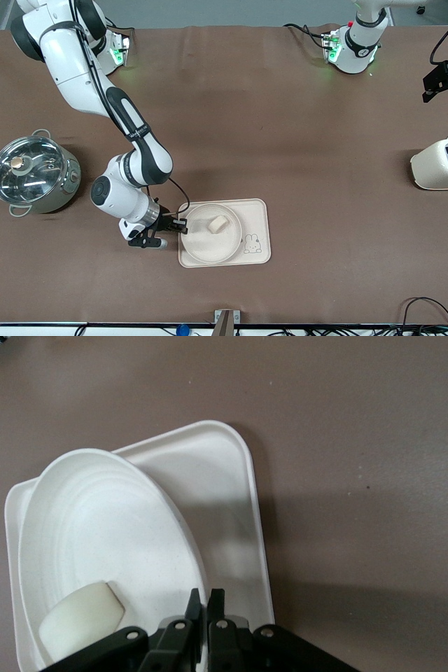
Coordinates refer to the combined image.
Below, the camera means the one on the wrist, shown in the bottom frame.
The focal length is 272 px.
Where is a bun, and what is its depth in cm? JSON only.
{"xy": [79, 620], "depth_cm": 20.3}
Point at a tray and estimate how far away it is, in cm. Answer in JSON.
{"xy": [231, 518], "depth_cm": 18.6}
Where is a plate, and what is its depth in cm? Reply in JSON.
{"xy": [105, 539], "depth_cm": 20.9}
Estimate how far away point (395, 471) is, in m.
0.144
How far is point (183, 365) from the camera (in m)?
0.206
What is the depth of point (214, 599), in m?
0.144
